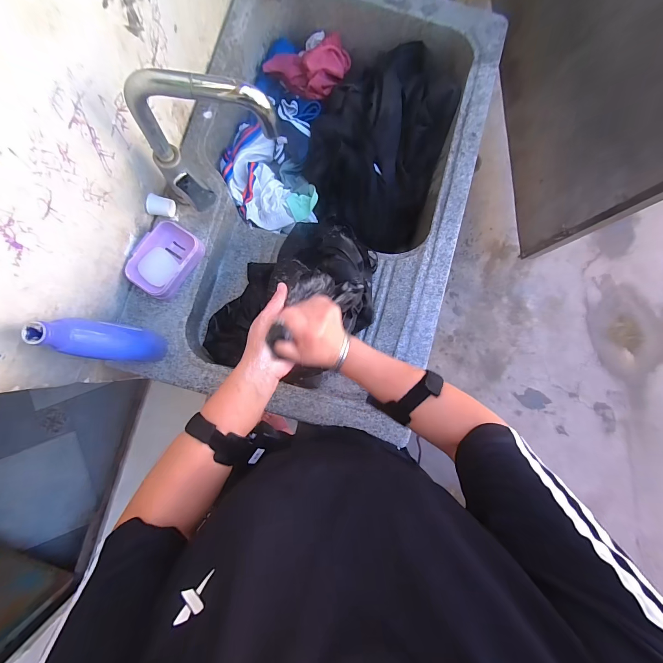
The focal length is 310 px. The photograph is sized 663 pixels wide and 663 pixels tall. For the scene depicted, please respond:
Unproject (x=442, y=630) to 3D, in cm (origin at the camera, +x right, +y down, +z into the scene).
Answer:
(6.4, 17.3, 18.4)

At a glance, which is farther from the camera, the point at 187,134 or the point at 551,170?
the point at 551,170

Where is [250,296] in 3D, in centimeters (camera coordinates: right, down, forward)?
(-16.2, -7.1, 61.8)

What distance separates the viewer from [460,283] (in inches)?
55.55

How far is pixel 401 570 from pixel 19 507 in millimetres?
1612

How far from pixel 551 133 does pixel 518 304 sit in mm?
672

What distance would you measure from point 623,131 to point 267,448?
1.253 meters

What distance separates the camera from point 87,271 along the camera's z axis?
0.449 meters

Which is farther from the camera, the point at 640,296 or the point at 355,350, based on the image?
the point at 640,296

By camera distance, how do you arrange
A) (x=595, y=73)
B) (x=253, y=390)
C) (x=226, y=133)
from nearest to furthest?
(x=253, y=390), (x=226, y=133), (x=595, y=73)

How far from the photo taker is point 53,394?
1.217m

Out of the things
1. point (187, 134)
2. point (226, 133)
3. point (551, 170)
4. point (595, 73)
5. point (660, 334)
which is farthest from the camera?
point (660, 334)

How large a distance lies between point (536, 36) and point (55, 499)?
254.9 centimetres

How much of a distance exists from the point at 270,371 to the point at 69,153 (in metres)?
0.359

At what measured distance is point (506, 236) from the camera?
4.693 ft

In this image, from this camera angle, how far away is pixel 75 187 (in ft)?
1.269

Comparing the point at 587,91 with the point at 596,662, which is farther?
the point at 587,91

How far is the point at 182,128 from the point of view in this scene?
1.854ft

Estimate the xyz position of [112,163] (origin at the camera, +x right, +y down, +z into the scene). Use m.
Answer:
(-0.313, -0.241, 0.434)

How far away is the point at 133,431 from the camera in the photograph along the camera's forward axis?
3.732ft

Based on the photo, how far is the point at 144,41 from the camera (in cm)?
42.3

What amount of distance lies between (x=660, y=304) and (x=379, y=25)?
1.694 metres

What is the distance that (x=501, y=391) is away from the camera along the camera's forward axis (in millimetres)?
1342
